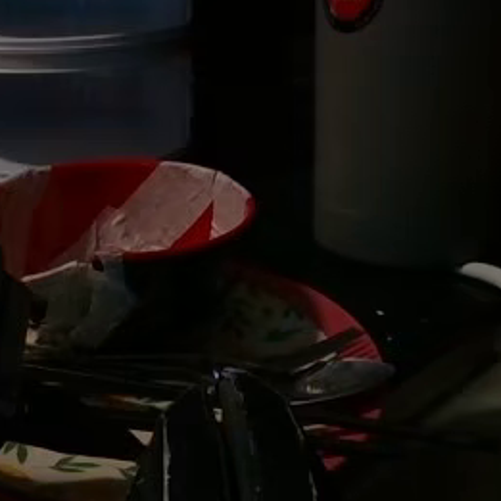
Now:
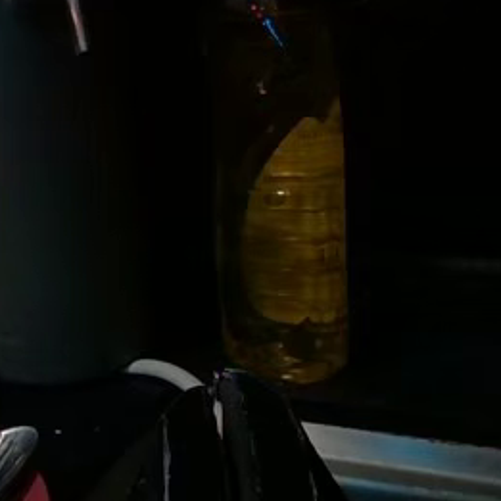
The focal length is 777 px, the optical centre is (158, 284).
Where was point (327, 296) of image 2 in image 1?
out of view
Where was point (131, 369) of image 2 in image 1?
[464, 270]
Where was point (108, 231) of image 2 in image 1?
[484, 114]
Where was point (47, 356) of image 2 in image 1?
[378, 234]
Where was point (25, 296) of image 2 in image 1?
[374, 167]
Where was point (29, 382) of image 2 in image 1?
[351, 258]
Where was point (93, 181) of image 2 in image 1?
[485, 55]
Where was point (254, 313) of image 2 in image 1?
out of view
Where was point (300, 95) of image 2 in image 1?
out of view
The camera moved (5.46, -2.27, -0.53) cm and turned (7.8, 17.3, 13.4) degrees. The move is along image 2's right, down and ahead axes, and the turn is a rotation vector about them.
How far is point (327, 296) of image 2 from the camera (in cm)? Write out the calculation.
Same point in image 1: out of view, so can't triangulate
Depth ≈ 44.8 cm
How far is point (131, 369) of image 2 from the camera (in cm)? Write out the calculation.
Same point in image 1: (464, 270)
Lens distortion: small
With the camera's turn undone = (464, 270) rotated by (-7.8, -17.3, -13.4) degrees = (218, 334)
Parallax in x = 218 − 131 = 87 px
Pixels from centre = 218 − 158 = 60 px
Depth = (focal length × move right − pixels from centre × move ahead) / parallax = (777 × 5.46 − 60 × (-0.53)) / 87 = (4242.42 − (-31.8)) / 87 = 4274.22 / 87 = 49.1 cm
